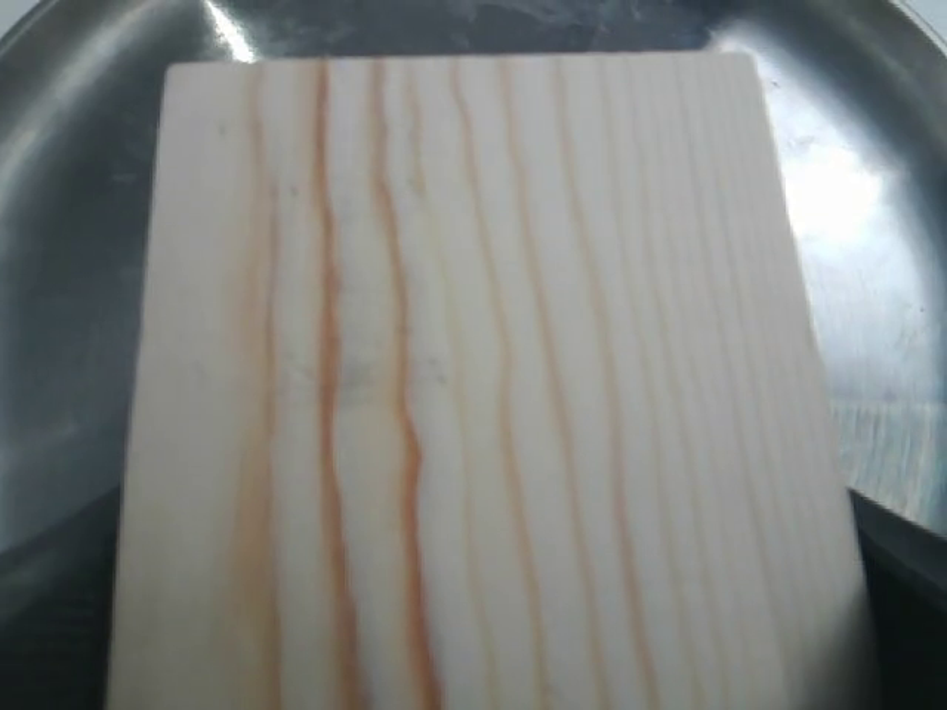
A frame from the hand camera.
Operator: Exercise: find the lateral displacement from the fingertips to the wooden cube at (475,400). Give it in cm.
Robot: left 0.1 cm
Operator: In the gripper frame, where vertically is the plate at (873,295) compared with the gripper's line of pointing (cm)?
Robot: up 2.1 cm
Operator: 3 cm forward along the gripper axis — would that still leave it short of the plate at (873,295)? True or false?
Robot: true
